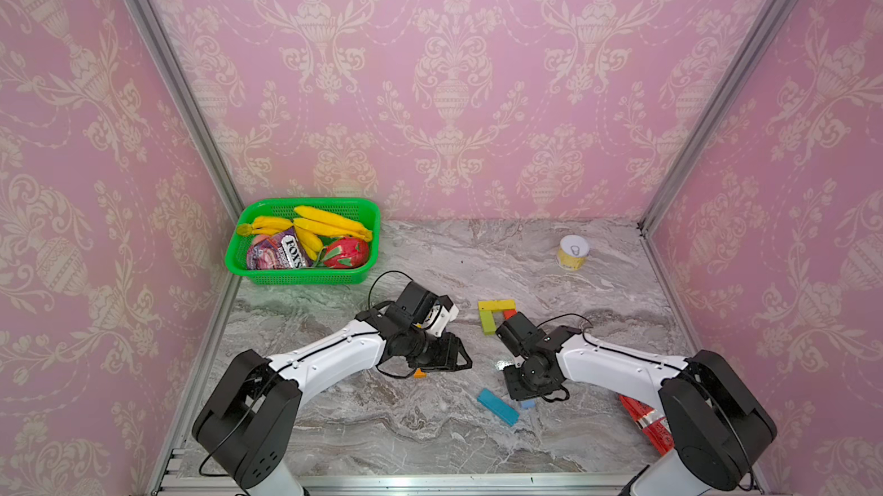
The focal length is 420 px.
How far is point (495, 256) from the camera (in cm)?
115.7
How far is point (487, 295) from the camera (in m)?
1.08
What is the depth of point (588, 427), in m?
0.87
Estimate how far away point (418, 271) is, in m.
1.13
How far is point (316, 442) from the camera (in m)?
0.85
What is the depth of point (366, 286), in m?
1.10
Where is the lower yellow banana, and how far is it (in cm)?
(311, 246), 111.3 cm
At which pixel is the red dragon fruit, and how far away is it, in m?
(343, 252), 1.048 m
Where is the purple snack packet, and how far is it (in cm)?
(284, 251), 107.4 cm
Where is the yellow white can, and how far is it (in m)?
(572, 248), 1.099 m
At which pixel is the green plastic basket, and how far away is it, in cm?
(237, 253), 107.2 cm
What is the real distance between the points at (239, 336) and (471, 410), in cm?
57.2
